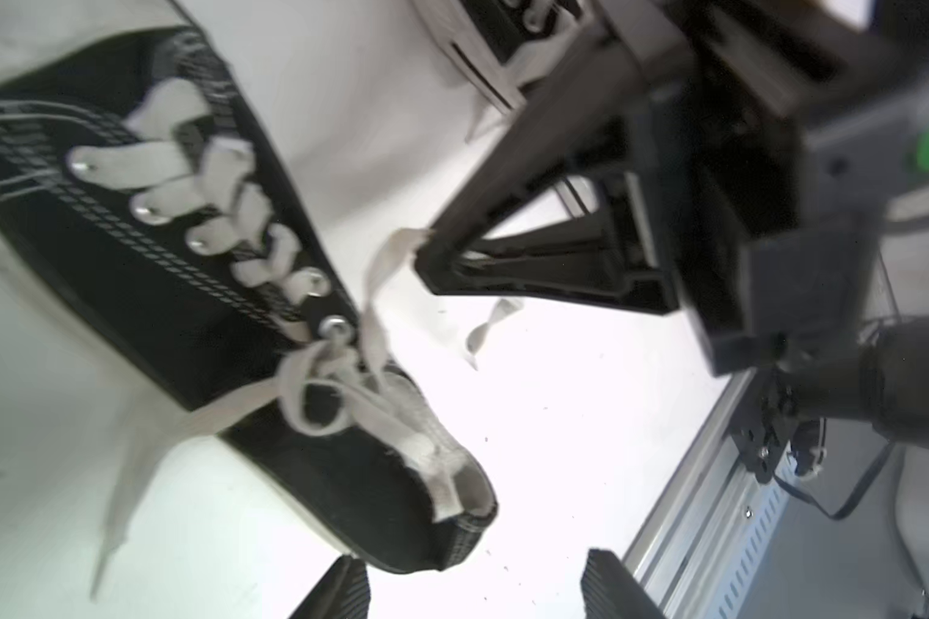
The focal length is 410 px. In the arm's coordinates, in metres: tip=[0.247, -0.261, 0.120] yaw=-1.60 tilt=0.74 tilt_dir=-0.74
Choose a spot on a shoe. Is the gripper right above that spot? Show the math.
Shoe: pixel (85, 118)
Where the gripper would land: (374, 485)
Offset right in the picture ~ -0.090 m
Offset up in the picture ~ 0.111 m
Picture right, in the arm's axes = (cos(yaw), sin(yaw)) = (cos(-1.60), sin(-1.60)) = (-0.029, -1.000)
Picture up, in the arm's axes = (-sin(yaw), cos(yaw)) = (1.000, -0.029)
Move = offset right * picture right + offset up * picture up = -0.090 * (-0.029, -1.000) + 0.111 * (1.000, -0.029) = (0.114, 0.087) m
Goal = tip + move = (0.247, -0.261) + (0.114, 0.087) = (0.361, -0.174) m
Distance to move = sqrt(0.114**2 + 0.087**2) = 0.143 m
Lined up (within 0.02 m)? 0.143 >= 0.02, so no
